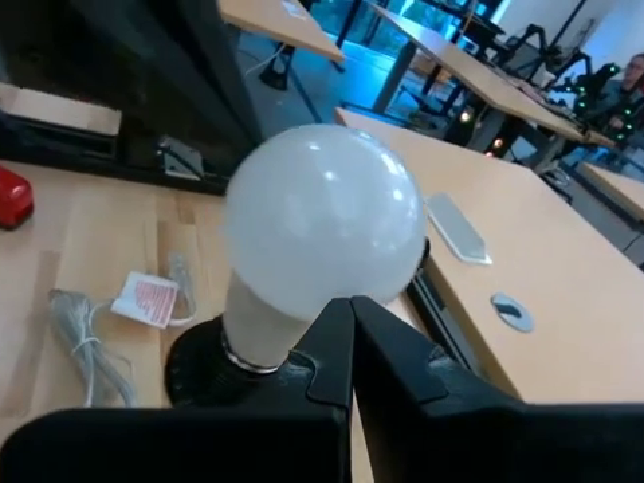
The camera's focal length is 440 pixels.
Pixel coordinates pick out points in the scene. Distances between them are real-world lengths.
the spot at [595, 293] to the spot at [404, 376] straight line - 97 cm
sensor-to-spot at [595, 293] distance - 88 cm
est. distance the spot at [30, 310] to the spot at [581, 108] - 362 cm
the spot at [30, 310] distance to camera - 37 cm
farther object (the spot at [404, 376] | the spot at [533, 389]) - the spot at [533, 389]
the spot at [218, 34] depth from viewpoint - 13 cm
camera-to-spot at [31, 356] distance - 34 cm
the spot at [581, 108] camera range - 312 cm
